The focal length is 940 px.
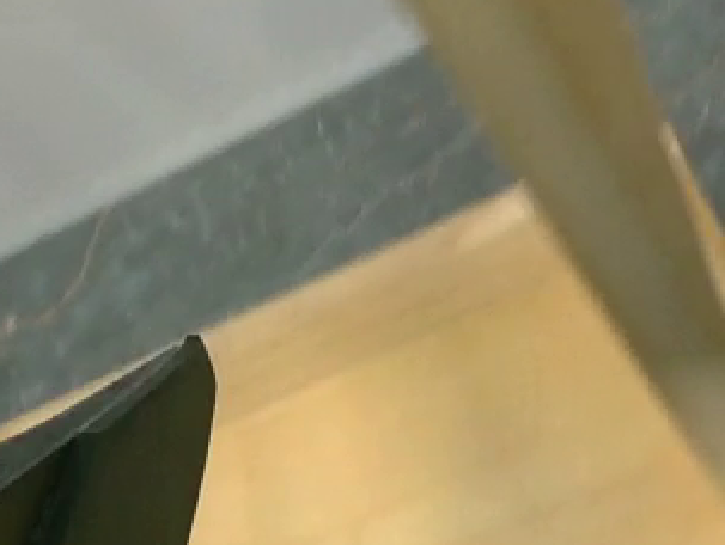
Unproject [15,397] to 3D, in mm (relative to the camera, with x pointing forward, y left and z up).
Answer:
(485, 167, -61)

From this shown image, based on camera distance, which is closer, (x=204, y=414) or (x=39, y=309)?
(x=204, y=414)

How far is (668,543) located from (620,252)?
22.7cm

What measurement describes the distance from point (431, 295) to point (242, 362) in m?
0.08

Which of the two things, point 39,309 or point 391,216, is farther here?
point 39,309

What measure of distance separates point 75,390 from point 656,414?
0.902 ft

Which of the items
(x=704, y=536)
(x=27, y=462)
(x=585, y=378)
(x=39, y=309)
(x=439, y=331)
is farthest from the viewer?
(x=39, y=309)

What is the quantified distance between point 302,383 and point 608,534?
0.14 m

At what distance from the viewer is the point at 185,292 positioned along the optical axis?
464mm

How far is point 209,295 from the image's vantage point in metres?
0.46

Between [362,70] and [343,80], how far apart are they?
11mm

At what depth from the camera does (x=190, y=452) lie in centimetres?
14.3

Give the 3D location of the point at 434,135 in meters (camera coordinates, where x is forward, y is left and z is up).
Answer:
(0.436, -0.034, 0.064)

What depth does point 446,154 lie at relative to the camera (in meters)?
0.43

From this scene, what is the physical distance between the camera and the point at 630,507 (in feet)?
1.05

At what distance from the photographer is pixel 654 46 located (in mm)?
400

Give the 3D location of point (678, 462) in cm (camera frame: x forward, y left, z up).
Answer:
(31.8, -11.1, -6.7)

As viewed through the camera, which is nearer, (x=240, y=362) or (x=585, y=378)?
(x=585, y=378)

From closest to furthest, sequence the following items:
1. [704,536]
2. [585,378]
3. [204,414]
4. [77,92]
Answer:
1. [204,414]
2. [704,536]
3. [585,378]
4. [77,92]

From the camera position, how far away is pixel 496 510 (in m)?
0.34

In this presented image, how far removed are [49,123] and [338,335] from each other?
0.640 ft

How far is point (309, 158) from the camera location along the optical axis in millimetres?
464

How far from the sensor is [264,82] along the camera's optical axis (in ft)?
1.56
